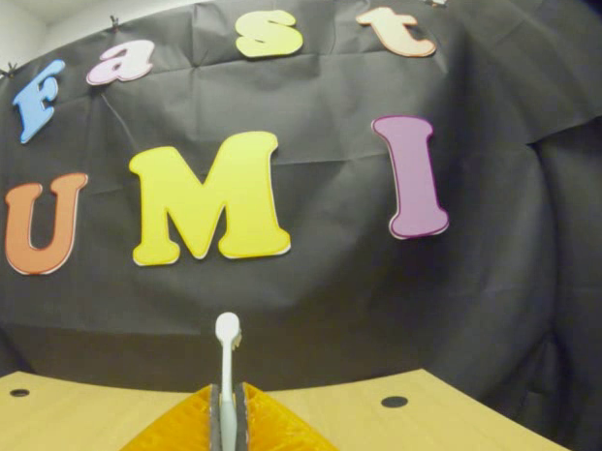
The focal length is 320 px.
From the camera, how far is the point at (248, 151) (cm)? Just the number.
68.5

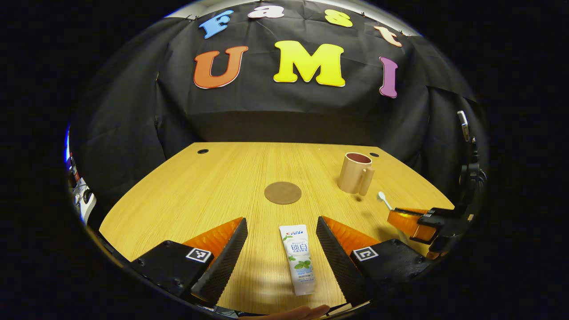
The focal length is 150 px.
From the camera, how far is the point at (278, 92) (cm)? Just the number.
56.1

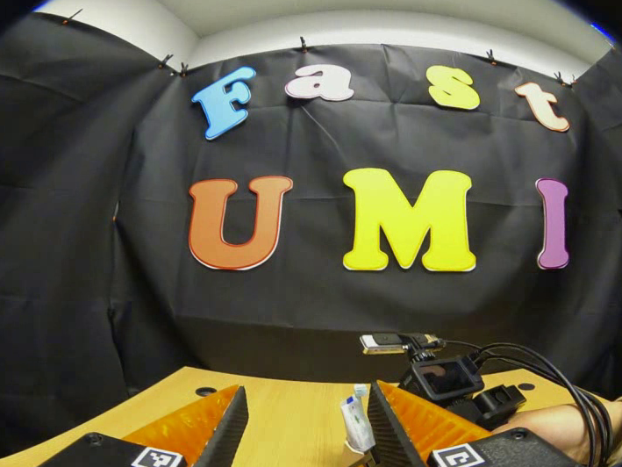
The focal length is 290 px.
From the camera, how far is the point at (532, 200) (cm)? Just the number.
60.7

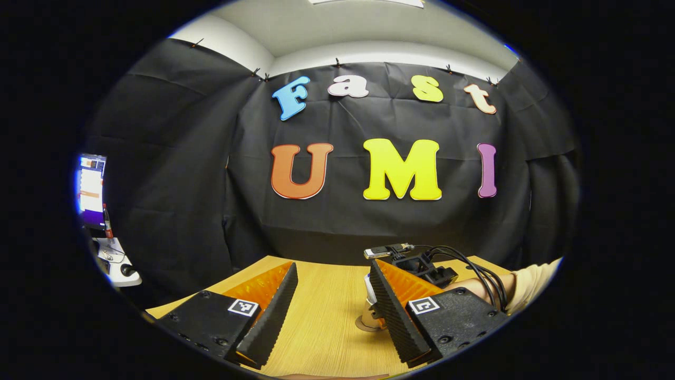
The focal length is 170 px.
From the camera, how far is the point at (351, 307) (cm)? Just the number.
35.5

